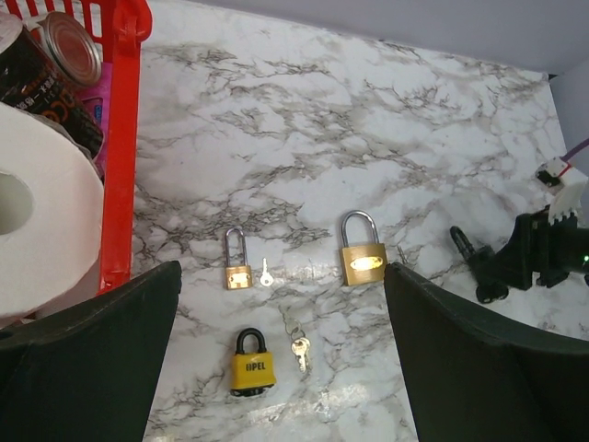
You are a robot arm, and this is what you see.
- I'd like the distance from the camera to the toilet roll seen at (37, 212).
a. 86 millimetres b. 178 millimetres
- b
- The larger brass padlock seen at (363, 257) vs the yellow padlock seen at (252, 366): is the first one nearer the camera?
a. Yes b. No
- b
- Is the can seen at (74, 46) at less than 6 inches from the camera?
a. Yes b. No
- b
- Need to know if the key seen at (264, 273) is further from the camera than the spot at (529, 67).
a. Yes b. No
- b
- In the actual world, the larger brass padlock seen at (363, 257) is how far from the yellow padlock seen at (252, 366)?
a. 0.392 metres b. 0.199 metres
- b
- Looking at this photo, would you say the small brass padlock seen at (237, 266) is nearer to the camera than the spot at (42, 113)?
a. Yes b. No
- b
